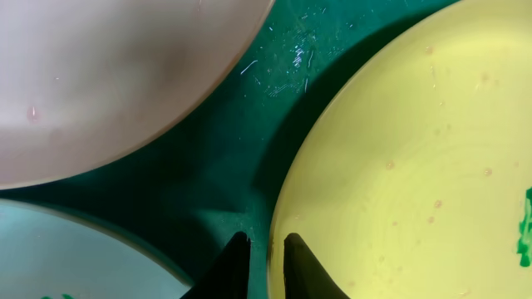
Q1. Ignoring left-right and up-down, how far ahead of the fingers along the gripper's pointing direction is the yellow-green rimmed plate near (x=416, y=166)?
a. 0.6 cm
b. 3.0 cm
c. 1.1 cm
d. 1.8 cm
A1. b.

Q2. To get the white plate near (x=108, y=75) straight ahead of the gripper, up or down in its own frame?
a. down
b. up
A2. b.

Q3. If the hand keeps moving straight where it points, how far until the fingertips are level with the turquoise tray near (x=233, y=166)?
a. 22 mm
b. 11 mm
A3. a.

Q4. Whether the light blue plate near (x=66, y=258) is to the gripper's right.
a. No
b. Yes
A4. a.

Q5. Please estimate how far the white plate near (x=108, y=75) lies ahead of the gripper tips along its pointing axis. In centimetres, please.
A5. 2.1 cm

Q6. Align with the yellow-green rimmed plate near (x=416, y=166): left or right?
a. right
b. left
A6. a.

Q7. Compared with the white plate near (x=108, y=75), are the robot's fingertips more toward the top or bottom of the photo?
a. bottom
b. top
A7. a.

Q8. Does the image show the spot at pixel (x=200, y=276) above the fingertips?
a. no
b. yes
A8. a.

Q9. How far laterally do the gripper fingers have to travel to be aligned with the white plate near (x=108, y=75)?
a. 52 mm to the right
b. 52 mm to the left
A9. b.

